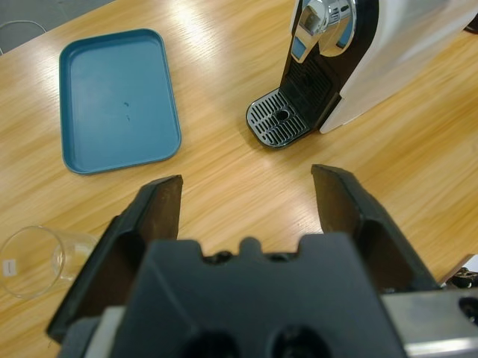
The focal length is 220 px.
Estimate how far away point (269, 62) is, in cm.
37.1
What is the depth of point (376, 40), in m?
0.173
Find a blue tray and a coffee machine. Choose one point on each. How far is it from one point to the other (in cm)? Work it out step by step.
Blue tray: pixel (120, 123), depth ≈ 33.7 cm
Coffee machine: pixel (357, 50), depth ≈ 19.1 cm
Difference across the image ≈ 28.7 cm
Depth difference = 33.7 − 19.1 = 14.6 cm
Distance = √(difference across the image² + depth difference²) = √(28.7² + 14.6²) = 32.2 cm
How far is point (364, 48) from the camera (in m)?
0.185
